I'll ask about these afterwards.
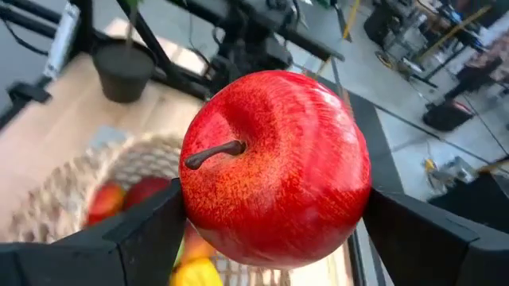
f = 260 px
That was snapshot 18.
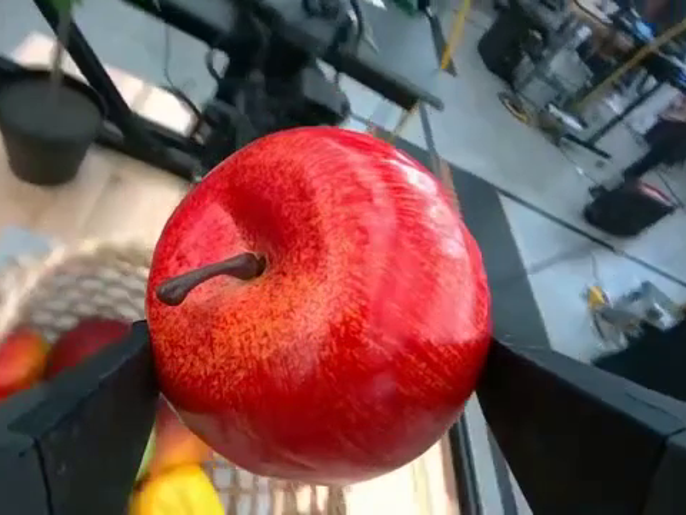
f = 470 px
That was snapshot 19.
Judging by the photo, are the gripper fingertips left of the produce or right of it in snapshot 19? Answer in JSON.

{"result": "right"}

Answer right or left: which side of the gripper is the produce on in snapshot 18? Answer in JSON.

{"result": "left"}

